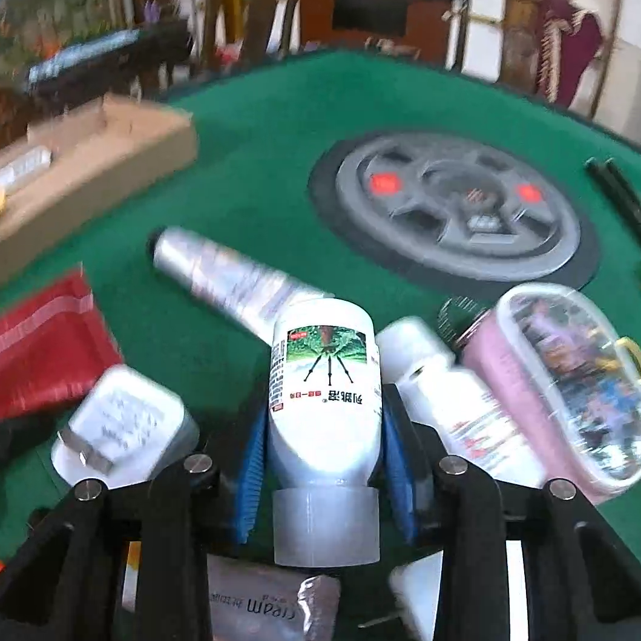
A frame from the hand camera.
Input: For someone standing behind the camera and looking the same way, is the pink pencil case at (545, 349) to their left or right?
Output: right
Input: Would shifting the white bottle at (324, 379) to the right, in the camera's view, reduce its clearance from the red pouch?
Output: no
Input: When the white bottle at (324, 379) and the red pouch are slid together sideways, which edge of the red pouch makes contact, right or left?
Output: right
